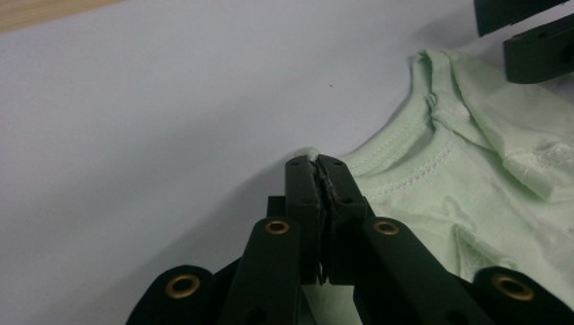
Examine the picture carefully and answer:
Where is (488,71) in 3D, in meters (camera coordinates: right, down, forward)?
(0.111, -0.051, 0.161)

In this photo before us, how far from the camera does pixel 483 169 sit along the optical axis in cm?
12.7

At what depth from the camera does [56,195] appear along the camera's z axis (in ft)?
0.322

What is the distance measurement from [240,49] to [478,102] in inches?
4.89

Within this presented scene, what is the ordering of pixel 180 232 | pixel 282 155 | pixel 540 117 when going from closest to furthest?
pixel 180 232 → pixel 282 155 → pixel 540 117

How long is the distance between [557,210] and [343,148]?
0.096 meters

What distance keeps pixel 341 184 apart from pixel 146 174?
72 millimetres

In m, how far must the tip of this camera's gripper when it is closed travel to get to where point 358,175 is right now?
0.020

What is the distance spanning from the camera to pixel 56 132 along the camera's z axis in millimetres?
110

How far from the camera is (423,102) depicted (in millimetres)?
146

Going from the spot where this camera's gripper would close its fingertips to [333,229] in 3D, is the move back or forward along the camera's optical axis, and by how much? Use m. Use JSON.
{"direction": "back", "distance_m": 0.042}

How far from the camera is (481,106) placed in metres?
0.147

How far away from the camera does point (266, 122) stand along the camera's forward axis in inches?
5.07

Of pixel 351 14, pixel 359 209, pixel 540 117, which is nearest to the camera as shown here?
pixel 359 209

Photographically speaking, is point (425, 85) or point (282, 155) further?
point (425, 85)

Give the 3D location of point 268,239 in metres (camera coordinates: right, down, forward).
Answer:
(-0.004, 0.016, 0.063)

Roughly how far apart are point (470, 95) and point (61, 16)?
0.206 meters

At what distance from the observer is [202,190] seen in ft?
0.355

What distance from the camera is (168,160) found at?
112mm

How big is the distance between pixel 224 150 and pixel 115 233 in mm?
47

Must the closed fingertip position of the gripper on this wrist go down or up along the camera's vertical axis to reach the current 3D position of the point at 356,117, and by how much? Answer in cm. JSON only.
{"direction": "up", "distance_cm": 2.9}

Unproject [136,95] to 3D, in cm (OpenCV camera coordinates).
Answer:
(-6.4, -2.9, 12.4)

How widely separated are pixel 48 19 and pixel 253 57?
0.098 m

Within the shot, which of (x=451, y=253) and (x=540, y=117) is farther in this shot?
(x=540, y=117)

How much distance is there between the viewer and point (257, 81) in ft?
0.460

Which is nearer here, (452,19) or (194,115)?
(194,115)

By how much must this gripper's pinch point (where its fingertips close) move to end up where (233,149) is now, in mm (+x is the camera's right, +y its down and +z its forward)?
(-31, -13, 6)
